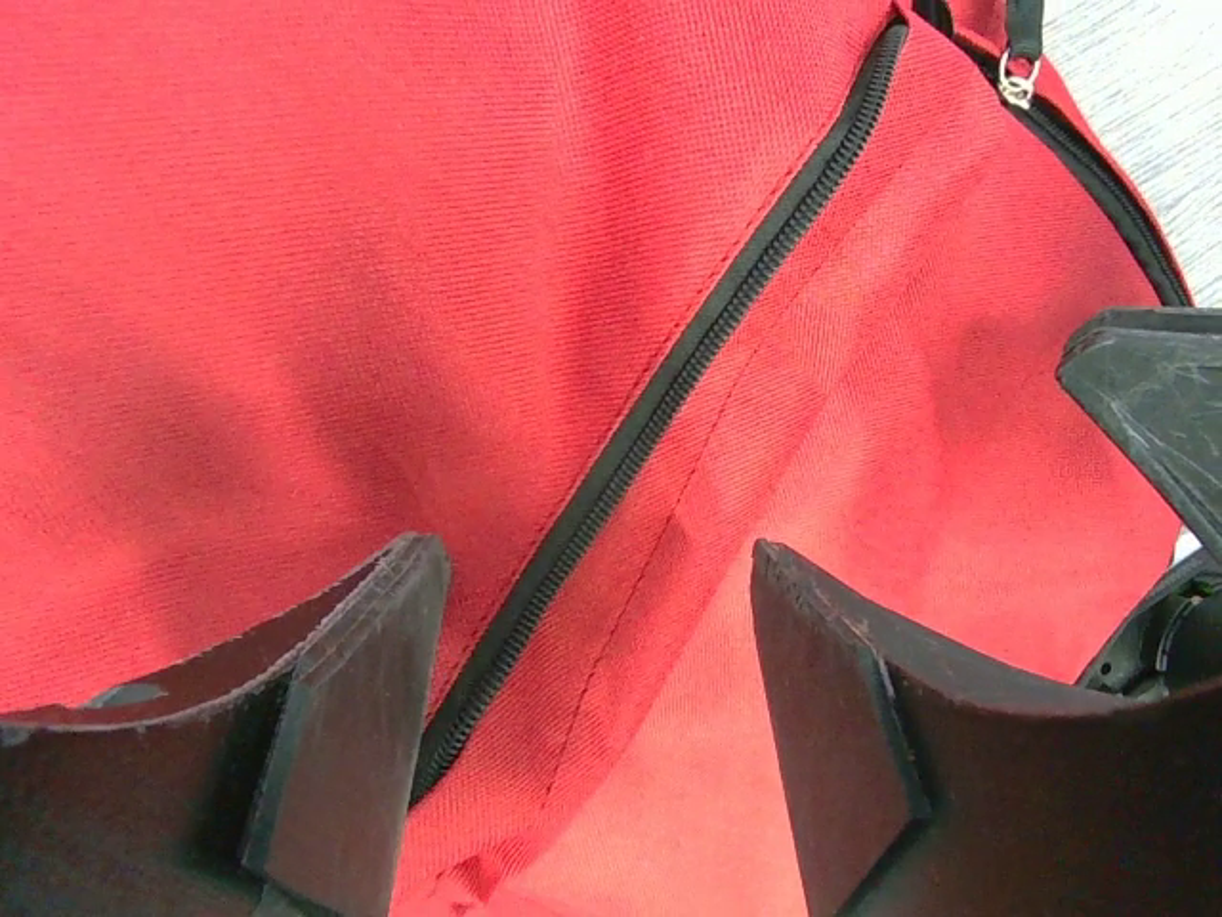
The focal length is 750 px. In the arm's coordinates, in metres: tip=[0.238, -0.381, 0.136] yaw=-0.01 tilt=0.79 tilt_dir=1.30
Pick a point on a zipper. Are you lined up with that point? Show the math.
Zipper: pixel (825, 157)
Spot straight below the gripper: (575, 534)
Gap right in the picture ≈ 0.058 m
Gap up in the picture ≈ 0.085 m
Picture right, in the arm's axes = (cos(yaw), sin(yaw)) = (cos(-0.01), sin(-0.01)) = (1.000, -0.010)
Picture up, in the arm's axes = (-sin(yaw), cos(yaw)) = (0.010, 1.000)
Move = gap right * picture right + gap up * picture up = 0.058 * (1.000, -0.010) + 0.085 * (0.010, 1.000) = (0.059, 0.084) m
Target = tip + move = (0.238, -0.381) + (0.059, 0.084) = (0.297, -0.297) m
Length of the move = sqrt(0.059^2 + 0.084^2) = 0.103 m
Lined up (within 0.02 m)? 0.103 >= 0.02, so no
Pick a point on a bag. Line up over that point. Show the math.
Bag: pixel (604, 295)
Spot straight below the gripper: (575, 534)
Gap right in the picture ≈ 0.007 m
Gap up in the picture ≈ 0.053 m
Picture right, in the arm's axes = (cos(yaw), sin(yaw)) = (cos(-0.01), sin(-0.01)) = (1.000, -0.010)
Picture up, in the arm's axes = (-sin(yaw), cos(yaw)) = (0.010, 1.000)
Move = gap right * picture right + gap up * picture up = 0.007 * (1.000, -0.010) + 0.053 * (0.010, 1.000) = (0.008, 0.053) m
Target = tip + move = (0.238, -0.381) + (0.008, 0.053) = (0.246, -0.328) m
Length of the move = sqrt(0.008^2 + 0.053^2) = 0.054 m
Lined up already (within 0.02 m)? 0.054 >= 0.02, so no
